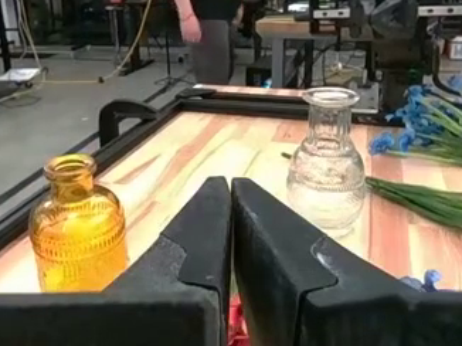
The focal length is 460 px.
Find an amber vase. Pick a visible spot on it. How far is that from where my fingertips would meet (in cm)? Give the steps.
Where the fingertips would meet: at (228, 201), depth ≈ 11.0 cm
Amber vase: at (78, 220), depth ≈ 29.5 cm
Ahead = object depth - fingertip depth = 29.5 - 11.0 = 18.5 cm
Right of the fingertips ≈ -7.9 cm
Down from the fingertips ≈ 4.5 cm
Straight-line distance = sqrt(ahead^2 + right^2 + down^2) = sqrt(18.5^2 + (-7.9)^2 + 4.5^2) = 20.6 cm
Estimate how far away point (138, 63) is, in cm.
506.2
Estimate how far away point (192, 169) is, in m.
0.59
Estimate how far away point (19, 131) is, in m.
3.29
